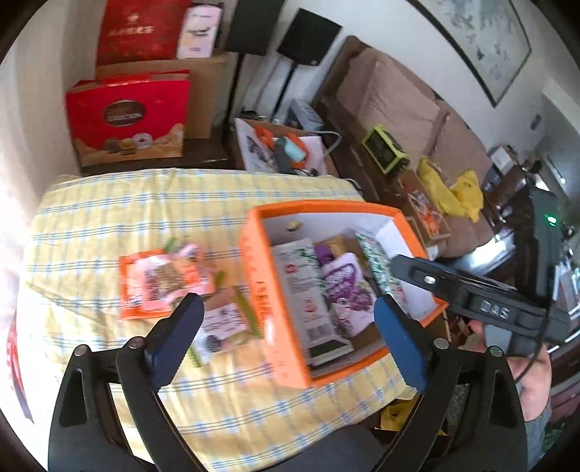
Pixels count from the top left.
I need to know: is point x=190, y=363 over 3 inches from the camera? yes
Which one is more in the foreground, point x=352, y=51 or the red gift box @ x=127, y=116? The red gift box @ x=127, y=116 is closest.
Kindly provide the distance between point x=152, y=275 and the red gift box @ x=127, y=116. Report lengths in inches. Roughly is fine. Just about 17 inches.
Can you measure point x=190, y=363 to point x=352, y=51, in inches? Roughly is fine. It's about 47 inches.
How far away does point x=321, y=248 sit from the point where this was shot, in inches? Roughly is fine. It's about 11 inches away.
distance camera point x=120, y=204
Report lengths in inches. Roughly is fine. Point x=120, y=204 sits about 9 inches away.
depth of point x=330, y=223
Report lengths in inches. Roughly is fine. It's about 12 inches away.
